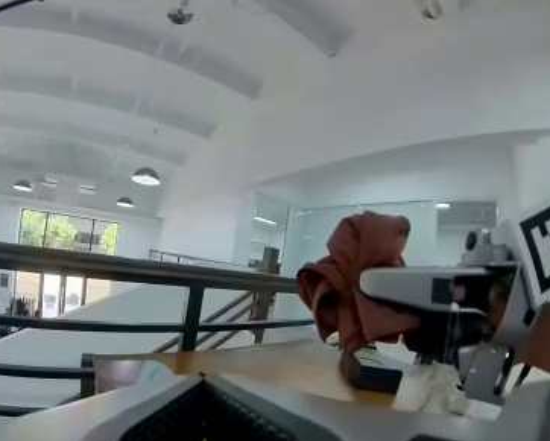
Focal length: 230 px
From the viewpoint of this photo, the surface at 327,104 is 2.7 m away.
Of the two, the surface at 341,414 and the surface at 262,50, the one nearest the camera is the surface at 341,414.
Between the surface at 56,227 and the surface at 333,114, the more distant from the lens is the surface at 56,227.
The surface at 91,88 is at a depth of 2.9 m.
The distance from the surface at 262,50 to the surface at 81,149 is 4.5 m.
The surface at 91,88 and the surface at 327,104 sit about 3.7 m from each other.
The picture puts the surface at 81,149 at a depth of 4.2 m.
